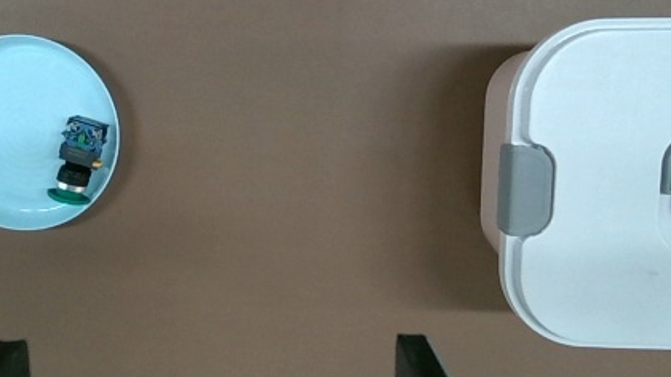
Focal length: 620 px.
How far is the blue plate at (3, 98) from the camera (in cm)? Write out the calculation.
Actual size ≈ 18.3 cm
Edge pixels: (21, 35), (21, 229)
Size in pixels = 229 − 35 = 194 px
Distance from the camera = focal length × actual size ÷ size in pixels = 620 × 18.3 ÷ 194 = 58.5 cm
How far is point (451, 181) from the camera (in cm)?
58.5
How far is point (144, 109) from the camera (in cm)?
58.6
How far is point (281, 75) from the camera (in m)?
0.579
